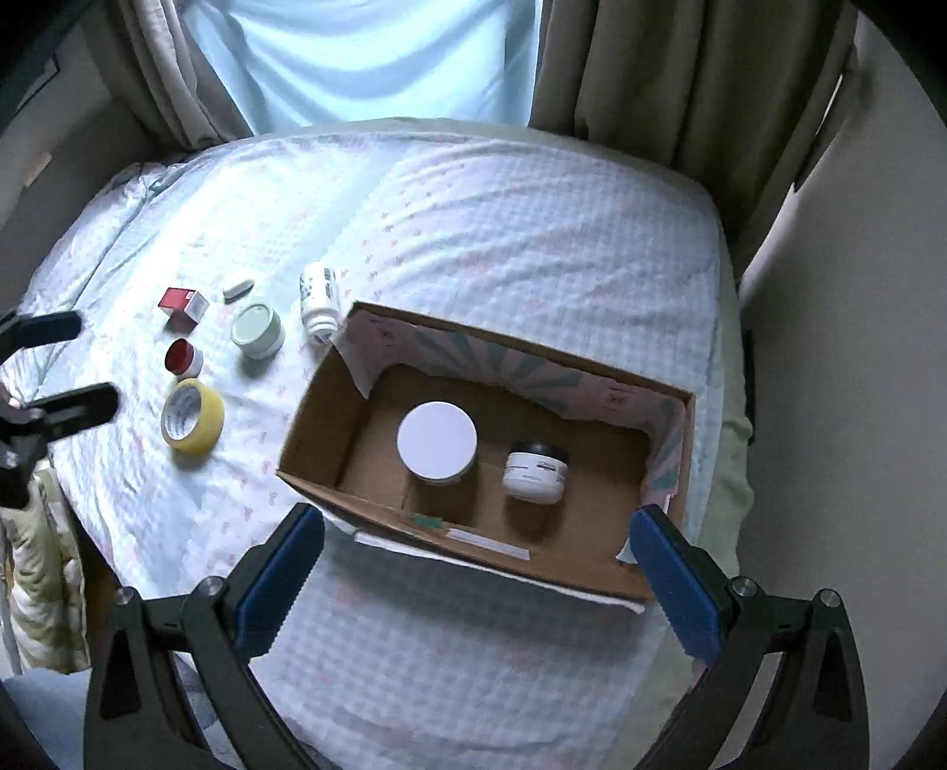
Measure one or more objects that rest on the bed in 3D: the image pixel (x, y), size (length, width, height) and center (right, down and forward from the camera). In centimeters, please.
- small white object: [257, 330], [6.8, 6.3, 3.0], [-27.6, -7.2, 40.5] cm

